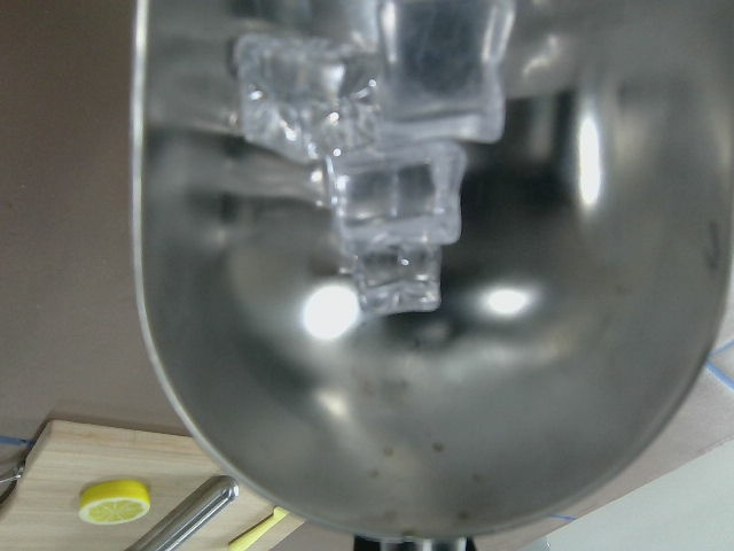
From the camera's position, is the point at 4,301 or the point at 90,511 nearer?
the point at 4,301

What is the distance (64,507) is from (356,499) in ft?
1.427

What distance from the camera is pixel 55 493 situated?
0.464 meters

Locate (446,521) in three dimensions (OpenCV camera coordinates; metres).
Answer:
(0.026, 0.083, 0.178)

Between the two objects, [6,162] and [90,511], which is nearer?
[6,162]

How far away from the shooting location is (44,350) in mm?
361

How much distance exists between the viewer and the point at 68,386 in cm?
39.4

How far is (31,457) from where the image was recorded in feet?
1.408

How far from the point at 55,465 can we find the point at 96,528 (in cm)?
14.1

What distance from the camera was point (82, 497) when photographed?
0.472m

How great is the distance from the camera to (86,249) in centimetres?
31.0

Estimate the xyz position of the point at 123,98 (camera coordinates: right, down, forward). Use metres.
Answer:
(-0.117, -0.084, 0.253)

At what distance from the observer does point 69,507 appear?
490 millimetres

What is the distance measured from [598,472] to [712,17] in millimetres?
173

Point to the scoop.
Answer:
(426,366)

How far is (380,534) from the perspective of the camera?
6.56 inches

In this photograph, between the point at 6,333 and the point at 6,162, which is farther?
the point at 6,333

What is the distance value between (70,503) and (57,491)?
1.04 inches
